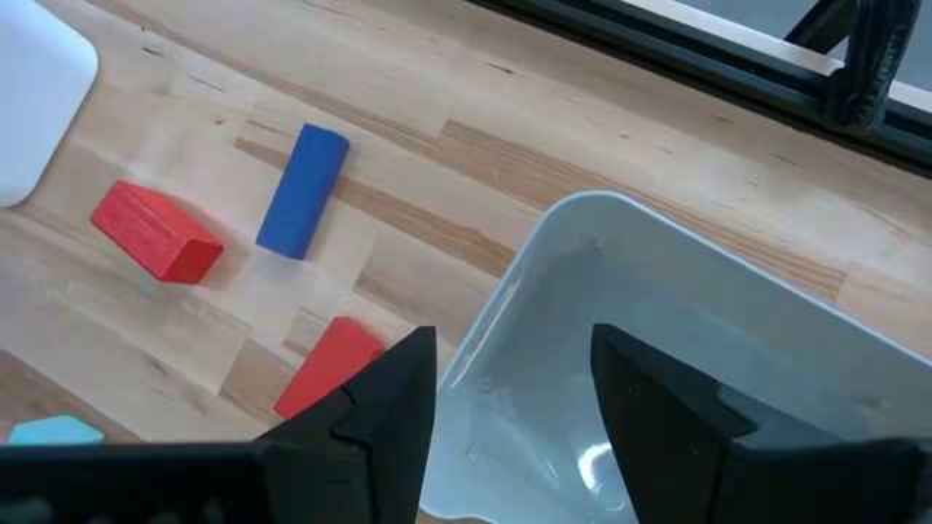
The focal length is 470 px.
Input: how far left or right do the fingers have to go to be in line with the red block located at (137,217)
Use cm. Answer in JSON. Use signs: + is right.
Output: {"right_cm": -20.0}
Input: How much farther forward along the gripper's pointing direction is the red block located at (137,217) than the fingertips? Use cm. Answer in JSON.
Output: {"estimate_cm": 15.7}
